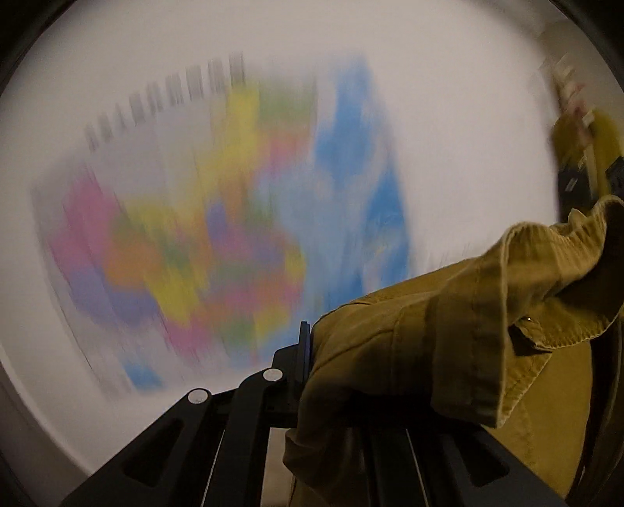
Prompt: I'd like the distance from the camera to the blurred colourful map poster seen at x=218, y=218. Use metres. Just the number.
Response: 0.372

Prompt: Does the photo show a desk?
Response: No

